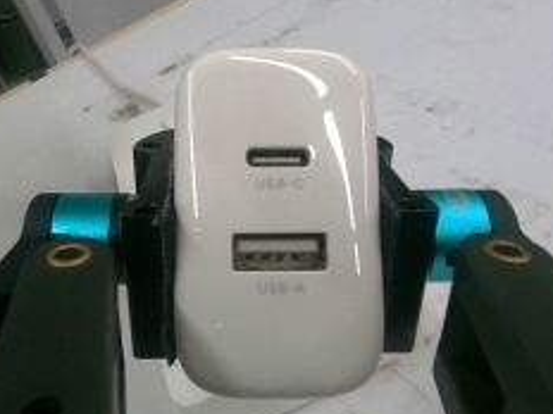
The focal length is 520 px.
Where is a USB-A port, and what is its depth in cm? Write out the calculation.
Location: (268, 253)
Opposite edges: (234, 252), (325, 252)
Size in the image = 325 - 234 = 91 px
True size ≈ 1.5 cm
Depth = focal length × true size / size in the image = 520 × 1.5 / 91 = 8.6 cm
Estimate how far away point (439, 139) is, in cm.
27.6
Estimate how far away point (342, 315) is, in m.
0.086
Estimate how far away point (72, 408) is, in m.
0.049
